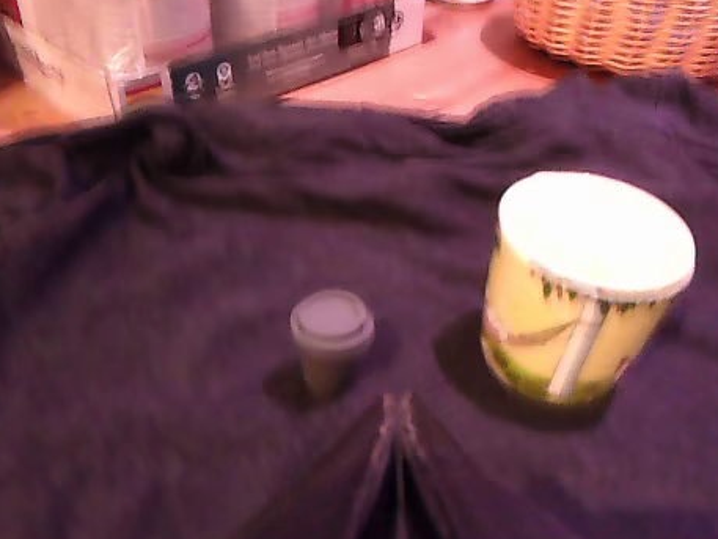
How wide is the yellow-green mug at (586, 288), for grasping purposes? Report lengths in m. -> Roughly 0.076 m.
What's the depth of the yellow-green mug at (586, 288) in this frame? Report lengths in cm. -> Approximately 27.9 cm.
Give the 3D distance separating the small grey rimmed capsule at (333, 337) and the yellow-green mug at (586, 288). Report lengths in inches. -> approx 4.1 in
